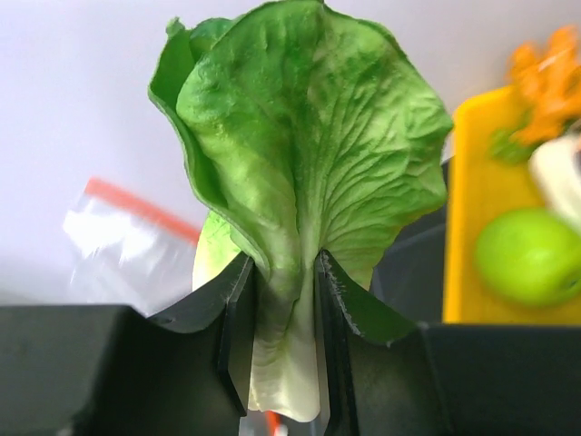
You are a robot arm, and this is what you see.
In this picture, how far from the camera is the spot at <242, 154>? [inches]
=> 4.2
Can you tell how far the spot at <250, 163> is from the camera? [inches]
=> 4.2
How far away from the viewer does the spot at <472, 43> sit? [inches]
=> 13.7
